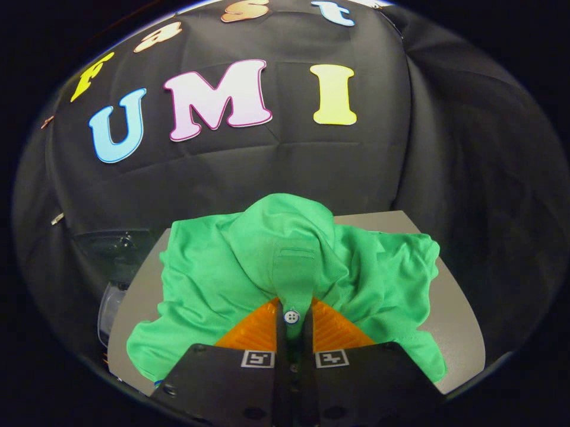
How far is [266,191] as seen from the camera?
2.349 feet

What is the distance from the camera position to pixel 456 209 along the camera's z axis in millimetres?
464

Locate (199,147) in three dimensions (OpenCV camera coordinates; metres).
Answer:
(-0.296, -0.261, 0.588)

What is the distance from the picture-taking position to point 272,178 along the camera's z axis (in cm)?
69.1

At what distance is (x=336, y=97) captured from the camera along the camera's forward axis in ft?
1.764

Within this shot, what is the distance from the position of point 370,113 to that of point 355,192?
36.9 centimetres

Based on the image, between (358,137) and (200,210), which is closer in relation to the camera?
(358,137)

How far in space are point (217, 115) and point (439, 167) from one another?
0.777 meters

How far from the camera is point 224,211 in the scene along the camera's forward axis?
28.74 inches

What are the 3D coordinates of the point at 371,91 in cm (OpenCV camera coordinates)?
(29.3, -50.5, 50.5)

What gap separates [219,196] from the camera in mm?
694

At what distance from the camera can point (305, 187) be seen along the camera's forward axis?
2.383ft

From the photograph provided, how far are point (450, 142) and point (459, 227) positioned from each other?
1.093ft

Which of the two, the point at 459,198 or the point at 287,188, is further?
the point at 287,188

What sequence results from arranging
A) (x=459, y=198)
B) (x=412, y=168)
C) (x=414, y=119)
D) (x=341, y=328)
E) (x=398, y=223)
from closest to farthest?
(x=341, y=328) < (x=398, y=223) < (x=459, y=198) < (x=414, y=119) < (x=412, y=168)

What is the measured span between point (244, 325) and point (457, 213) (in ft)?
2.336

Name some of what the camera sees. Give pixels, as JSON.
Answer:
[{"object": "washing machine", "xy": [111, 296]}, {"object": "grey table", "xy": [458, 320]}, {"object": "green shirt", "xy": [221, 279]}]

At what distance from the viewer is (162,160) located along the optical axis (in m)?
0.580
